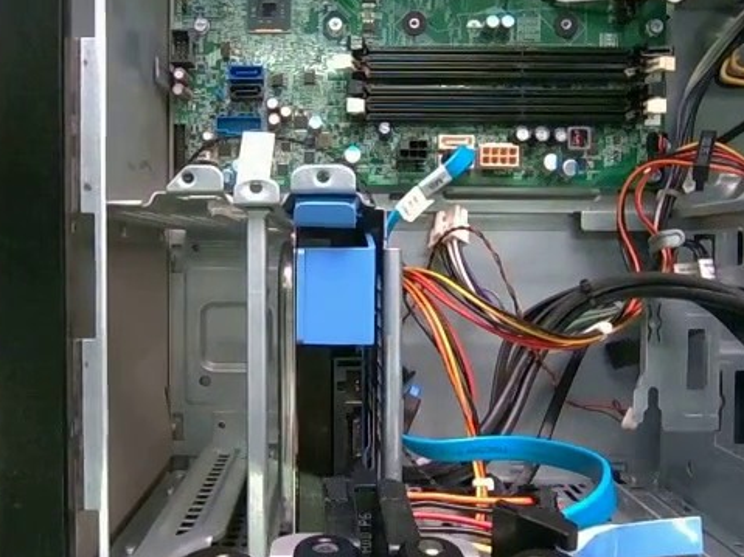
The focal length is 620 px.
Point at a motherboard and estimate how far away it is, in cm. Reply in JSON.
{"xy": [378, 27], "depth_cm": 30.5}
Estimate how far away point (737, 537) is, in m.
0.252
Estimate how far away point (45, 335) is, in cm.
15.1
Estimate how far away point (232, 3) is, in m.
0.305
